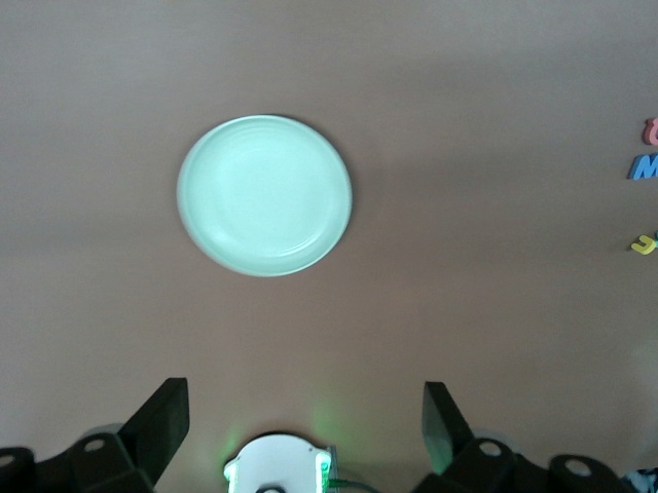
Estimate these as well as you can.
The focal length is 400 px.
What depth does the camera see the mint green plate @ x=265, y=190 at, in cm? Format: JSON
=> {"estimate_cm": 48.7}
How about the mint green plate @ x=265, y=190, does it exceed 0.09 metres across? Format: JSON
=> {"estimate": true}
